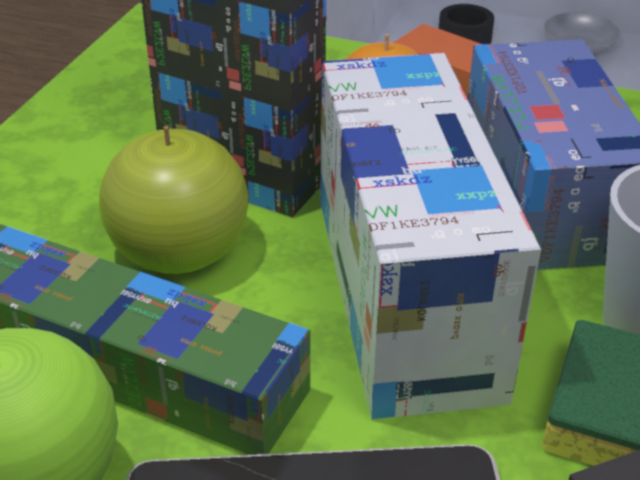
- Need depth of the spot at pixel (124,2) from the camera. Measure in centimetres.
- Approximately 264.8 cm.
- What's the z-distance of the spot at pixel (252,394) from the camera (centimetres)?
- Approximately 40.8 cm.
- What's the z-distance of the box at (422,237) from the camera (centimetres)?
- Approximately 40.2 cm.
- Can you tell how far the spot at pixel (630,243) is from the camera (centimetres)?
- Approximately 44.6 cm.
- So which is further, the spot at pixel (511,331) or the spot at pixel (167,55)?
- The spot at pixel (167,55).
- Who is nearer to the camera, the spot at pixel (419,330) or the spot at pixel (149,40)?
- The spot at pixel (419,330).
